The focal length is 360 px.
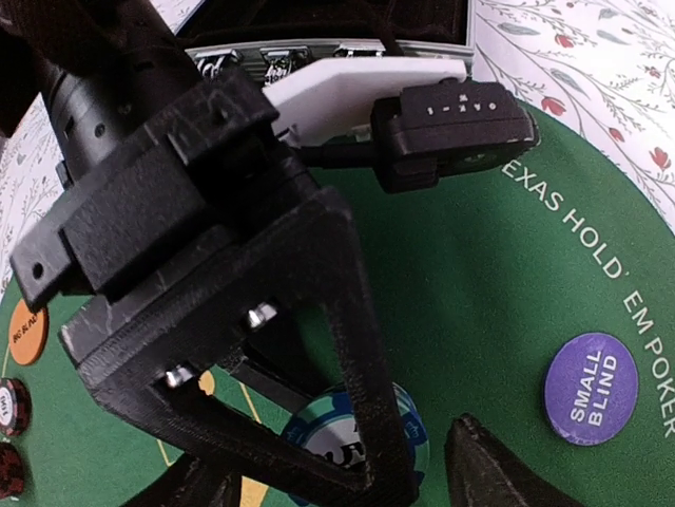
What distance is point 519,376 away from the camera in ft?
0.409

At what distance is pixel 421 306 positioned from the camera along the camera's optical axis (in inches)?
5.62

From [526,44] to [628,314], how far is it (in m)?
0.178

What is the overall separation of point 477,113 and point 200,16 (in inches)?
9.35

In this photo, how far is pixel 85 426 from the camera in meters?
0.148

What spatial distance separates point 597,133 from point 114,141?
221 mm

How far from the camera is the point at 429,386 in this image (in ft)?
0.429

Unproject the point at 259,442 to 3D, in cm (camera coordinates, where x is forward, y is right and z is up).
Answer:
(6.9, -1.7, -4.1)

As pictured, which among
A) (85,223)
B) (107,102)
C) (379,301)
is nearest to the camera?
(85,223)

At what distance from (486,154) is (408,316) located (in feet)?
0.231

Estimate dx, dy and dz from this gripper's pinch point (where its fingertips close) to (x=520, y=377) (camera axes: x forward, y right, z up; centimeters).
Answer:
(3.1, 7.0, 0.2)

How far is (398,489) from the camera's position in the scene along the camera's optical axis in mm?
73

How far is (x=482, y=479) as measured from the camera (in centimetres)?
6.4

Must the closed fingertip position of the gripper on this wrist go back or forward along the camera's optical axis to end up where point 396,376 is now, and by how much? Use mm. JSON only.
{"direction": "forward", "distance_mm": 41}

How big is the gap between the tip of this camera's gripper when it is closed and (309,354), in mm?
53

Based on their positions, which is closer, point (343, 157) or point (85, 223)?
point (85, 223)

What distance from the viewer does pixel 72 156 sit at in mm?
81

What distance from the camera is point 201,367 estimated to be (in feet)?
0.203

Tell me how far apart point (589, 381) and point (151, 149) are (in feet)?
0.529

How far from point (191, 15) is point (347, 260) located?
261 millimetres

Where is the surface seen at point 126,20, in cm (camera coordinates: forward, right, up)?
(8.0, -6.4, 6.9)

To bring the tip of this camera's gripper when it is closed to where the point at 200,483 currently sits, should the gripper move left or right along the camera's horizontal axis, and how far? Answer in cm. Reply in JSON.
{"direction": "left", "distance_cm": 3.1}

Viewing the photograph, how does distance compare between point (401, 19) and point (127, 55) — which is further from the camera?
point (401, 19)

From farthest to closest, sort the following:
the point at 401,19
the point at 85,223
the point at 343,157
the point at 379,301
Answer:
the point at 401,19
the point at 379,301
the point at 343,157
the point at 85,223

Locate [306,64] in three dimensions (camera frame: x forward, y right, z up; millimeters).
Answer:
(180, -18, 103)

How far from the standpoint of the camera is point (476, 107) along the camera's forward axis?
95mm

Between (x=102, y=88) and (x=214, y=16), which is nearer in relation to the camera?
(x=102, y=88)
